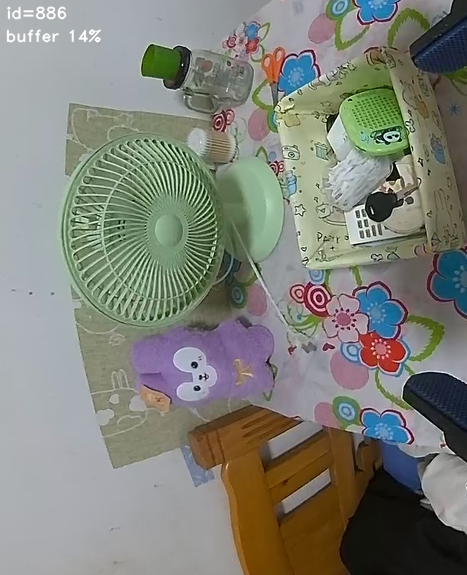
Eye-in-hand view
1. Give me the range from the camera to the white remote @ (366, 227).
38.4 cm
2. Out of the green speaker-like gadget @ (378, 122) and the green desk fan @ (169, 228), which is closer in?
The green speaker-like gadget
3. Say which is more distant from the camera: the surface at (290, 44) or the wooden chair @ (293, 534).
The wooden chair @ (293, 534)
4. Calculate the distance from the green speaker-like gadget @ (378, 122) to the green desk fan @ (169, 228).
24.2 cm
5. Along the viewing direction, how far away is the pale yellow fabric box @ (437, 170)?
27.2 cm
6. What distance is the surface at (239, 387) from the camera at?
56.8 cm
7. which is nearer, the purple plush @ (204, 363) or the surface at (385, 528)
The purple plush @ (204, 363)
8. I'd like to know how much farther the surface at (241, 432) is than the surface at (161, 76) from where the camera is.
14.7 cm
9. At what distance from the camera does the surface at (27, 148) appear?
47.1 cm
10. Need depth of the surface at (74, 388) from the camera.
51.4 cm
